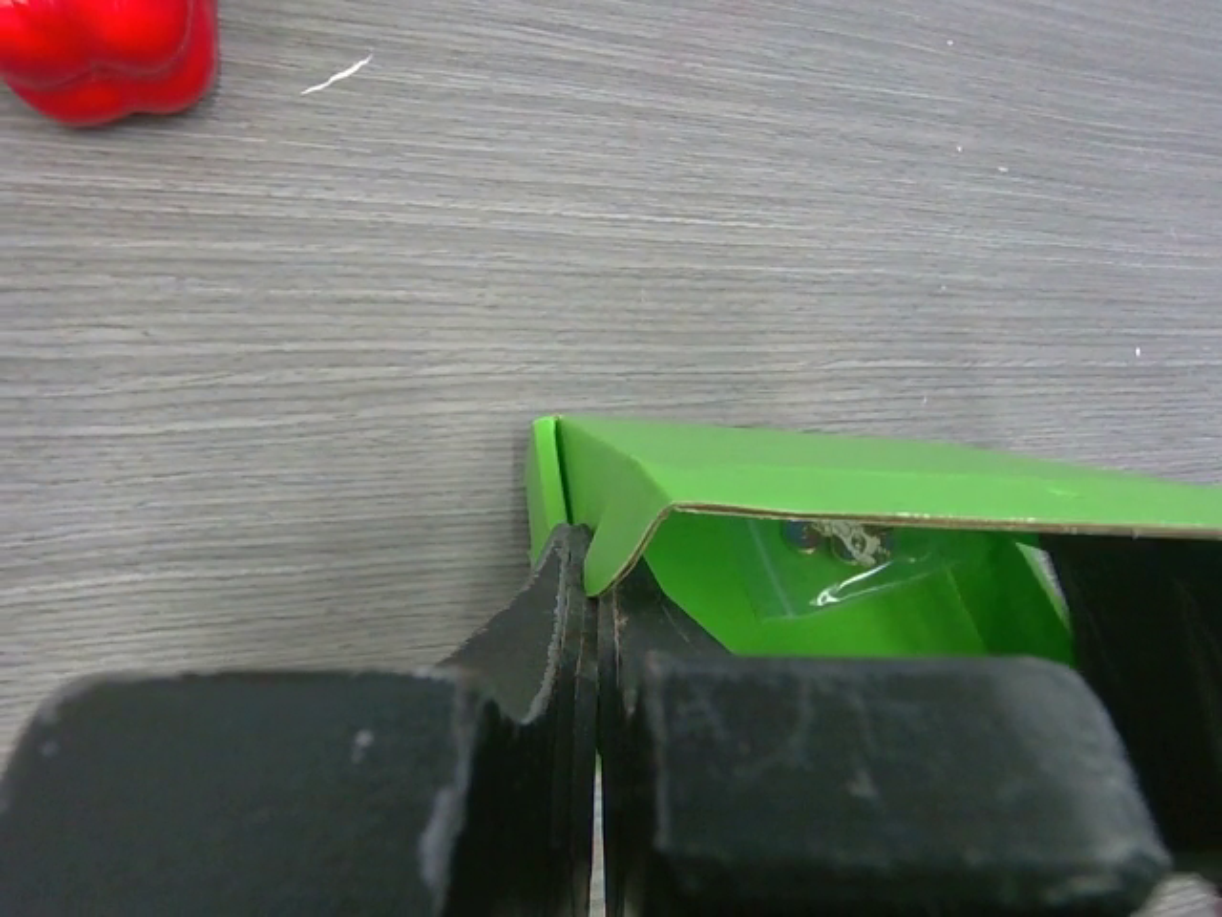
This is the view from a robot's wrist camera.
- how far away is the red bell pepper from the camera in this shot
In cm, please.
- 16.8 cm.
